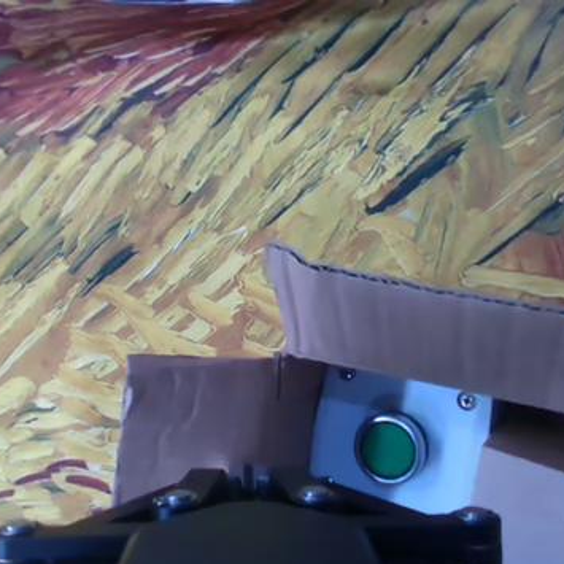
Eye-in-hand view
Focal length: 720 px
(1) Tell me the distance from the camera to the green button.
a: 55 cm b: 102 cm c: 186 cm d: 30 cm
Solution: d
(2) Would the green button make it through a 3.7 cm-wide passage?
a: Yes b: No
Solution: a
